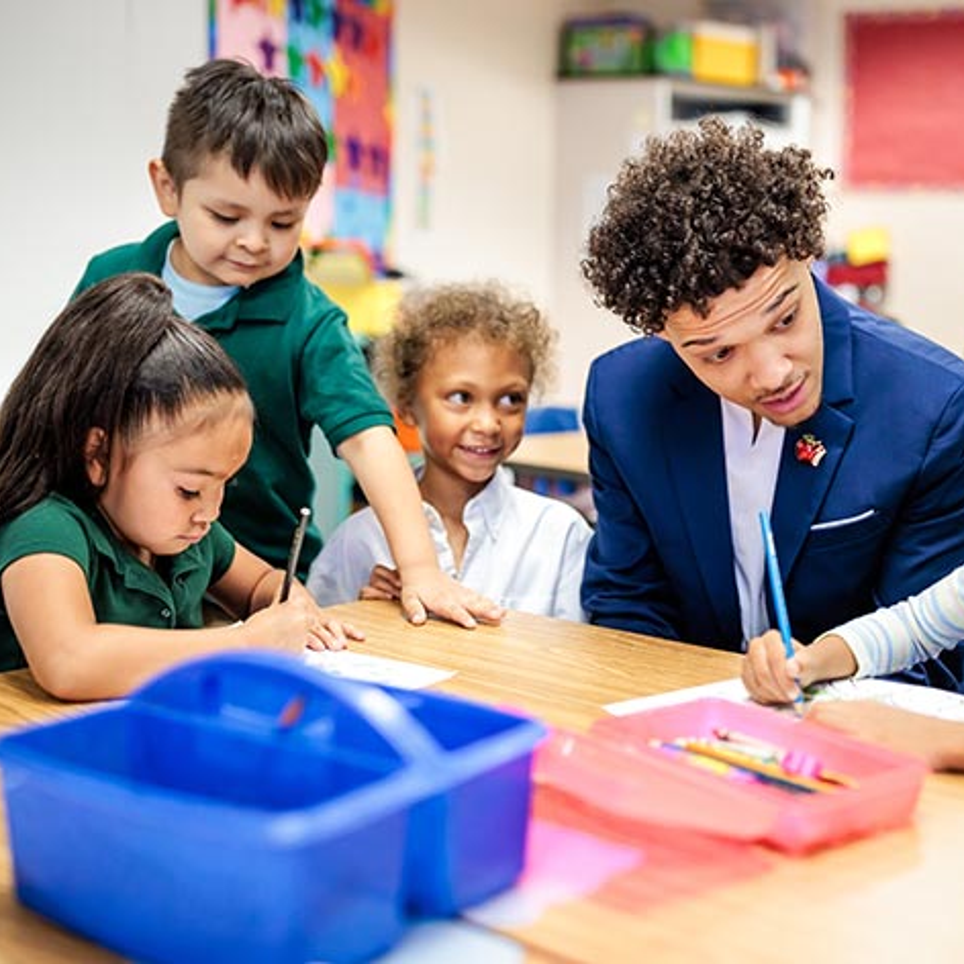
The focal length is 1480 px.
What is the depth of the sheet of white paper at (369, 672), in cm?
154.5
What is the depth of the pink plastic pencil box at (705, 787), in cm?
110.6
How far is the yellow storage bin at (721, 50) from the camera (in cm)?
612.1
